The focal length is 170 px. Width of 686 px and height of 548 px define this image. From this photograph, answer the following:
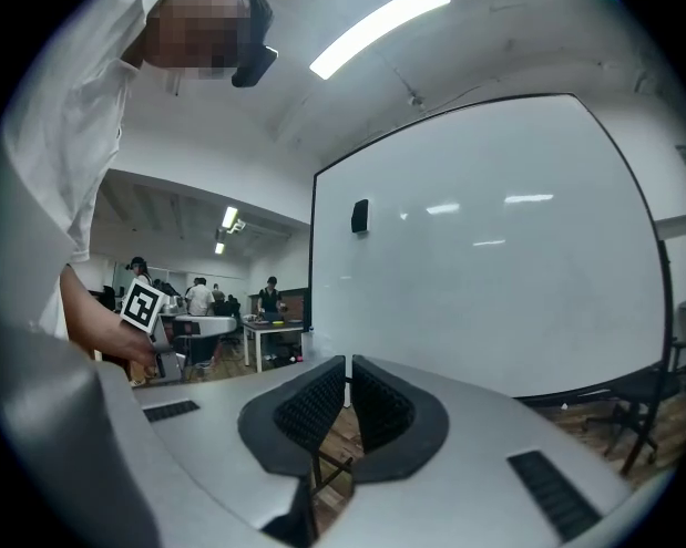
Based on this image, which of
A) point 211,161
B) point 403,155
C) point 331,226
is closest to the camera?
point 403,155

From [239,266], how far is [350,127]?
5.817 meters

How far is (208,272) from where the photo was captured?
4.998 meters

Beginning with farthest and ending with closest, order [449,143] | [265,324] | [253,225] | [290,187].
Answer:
[253,225], [265,324], [290,187], [449,143]

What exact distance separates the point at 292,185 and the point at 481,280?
2.319 m

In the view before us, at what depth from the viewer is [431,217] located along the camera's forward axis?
1.403ft

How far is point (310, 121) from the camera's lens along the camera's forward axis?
174.2cm

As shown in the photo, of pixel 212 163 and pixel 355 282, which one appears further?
pixel 212 163

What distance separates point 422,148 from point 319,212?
0.469m

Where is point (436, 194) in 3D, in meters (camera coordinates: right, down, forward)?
(0.267, -0.232, 0.422)

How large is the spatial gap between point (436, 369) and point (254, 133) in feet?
9.236

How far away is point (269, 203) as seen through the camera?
71.55 inches

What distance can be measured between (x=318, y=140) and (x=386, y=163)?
87.30 inches

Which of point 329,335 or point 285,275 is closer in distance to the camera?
point 329,335

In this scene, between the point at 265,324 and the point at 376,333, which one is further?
the point at 265,324

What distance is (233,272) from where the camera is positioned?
18.346 ft

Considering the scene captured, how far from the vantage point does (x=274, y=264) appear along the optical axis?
448.7 cm

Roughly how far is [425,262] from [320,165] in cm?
269.0

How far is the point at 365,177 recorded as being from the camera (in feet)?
1.893

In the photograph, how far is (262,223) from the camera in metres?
3.774

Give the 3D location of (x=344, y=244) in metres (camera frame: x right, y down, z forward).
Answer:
(0.004, -0.107, 0.595)

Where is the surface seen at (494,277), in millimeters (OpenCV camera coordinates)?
(351, 7, 309)

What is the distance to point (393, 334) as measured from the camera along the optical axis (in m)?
0.442
